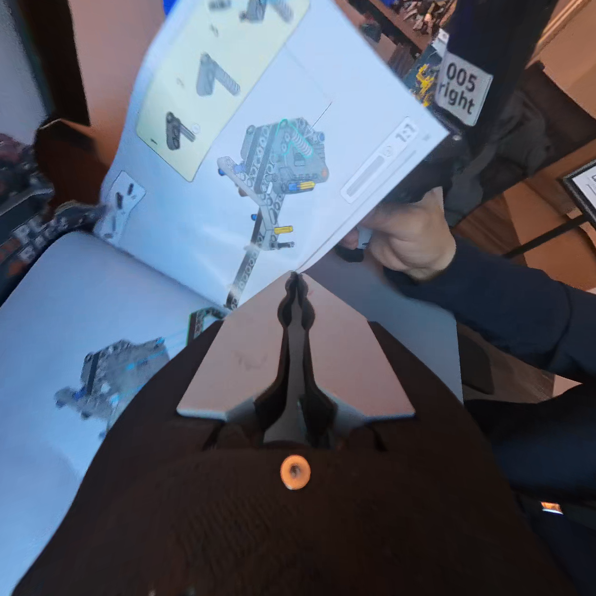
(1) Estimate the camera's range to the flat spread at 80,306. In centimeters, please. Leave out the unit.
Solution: 14.6
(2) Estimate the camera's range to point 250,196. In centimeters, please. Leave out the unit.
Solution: 13.2
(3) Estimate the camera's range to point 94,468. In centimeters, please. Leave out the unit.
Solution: 5.4
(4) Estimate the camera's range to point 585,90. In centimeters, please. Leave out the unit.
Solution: 358.9
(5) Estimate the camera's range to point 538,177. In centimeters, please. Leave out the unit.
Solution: 403.2
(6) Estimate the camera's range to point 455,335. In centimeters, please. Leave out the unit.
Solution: 33.3
